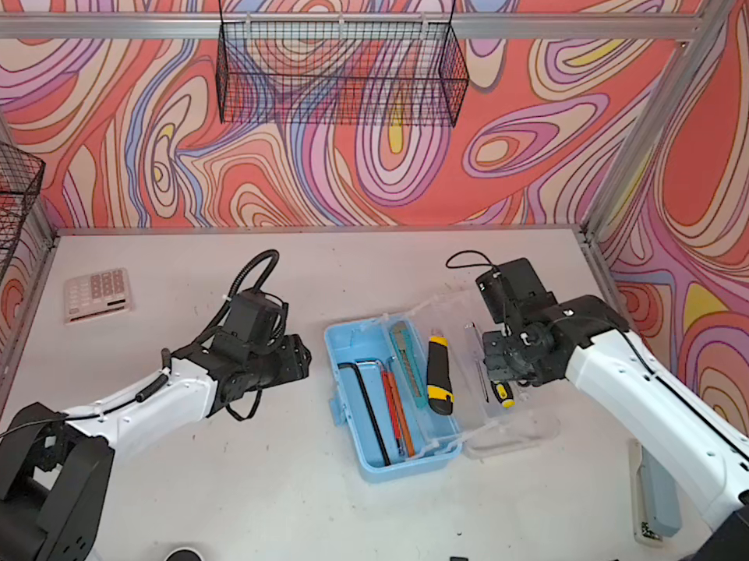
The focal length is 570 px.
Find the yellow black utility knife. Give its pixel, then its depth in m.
(440, 400), 0.881 m
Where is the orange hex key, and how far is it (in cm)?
(405, 429), 93.4 cm
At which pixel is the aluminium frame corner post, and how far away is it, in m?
(649, 142), 1.089 m
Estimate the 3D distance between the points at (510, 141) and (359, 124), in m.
0.30
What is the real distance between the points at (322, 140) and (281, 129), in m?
0.08
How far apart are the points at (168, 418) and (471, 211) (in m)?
0.90
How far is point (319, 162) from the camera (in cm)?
116.4
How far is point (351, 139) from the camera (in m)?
1.13
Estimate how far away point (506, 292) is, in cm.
65.8
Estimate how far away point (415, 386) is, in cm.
90.0
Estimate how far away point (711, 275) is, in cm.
92.3
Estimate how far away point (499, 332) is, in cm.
75.9
